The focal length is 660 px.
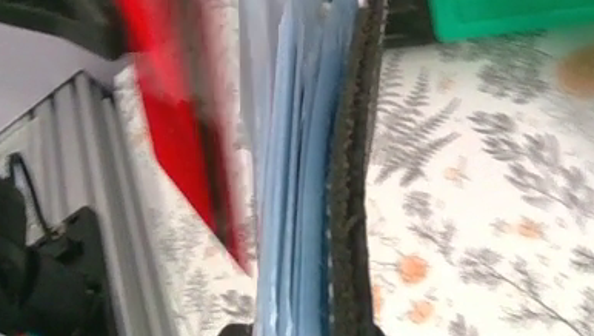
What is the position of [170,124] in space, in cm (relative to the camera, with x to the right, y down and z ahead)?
(-3.1, -1.1, 16.2)

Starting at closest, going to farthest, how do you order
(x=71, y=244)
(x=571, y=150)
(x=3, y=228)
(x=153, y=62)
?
1. (x=153, y=62)
2. (x=571, y=150)
3. (x=3, y=228)
4. (x=71, y=244)

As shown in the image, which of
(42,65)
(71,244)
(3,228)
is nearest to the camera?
(3,228)

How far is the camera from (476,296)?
36.4 cm

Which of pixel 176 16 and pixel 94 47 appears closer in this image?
pixel 176 16

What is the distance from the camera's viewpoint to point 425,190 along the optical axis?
417 millimetres

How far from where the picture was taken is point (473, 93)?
438mm

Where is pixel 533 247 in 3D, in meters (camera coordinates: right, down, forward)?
(0.128, 0.043, 0.362)

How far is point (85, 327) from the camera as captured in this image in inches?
19.13

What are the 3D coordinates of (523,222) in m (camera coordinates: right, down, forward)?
(0.127, 0.030, 0.372)

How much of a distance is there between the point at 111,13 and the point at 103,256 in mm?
408

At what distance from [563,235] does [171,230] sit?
289 millimetres

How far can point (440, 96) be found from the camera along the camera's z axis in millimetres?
450

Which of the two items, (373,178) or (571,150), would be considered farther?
(373,178)

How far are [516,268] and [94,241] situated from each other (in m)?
0.337

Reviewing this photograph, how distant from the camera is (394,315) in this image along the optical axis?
38.4 centimetres

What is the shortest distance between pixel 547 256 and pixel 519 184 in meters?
0.049

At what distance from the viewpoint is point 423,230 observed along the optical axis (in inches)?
15.86

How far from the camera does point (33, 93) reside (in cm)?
72.4

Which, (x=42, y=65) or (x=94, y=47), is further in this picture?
(x=42, y=65)

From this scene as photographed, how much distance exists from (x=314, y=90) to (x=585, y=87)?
0.362m

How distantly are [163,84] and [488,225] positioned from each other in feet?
0.889

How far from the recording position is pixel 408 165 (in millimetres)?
434
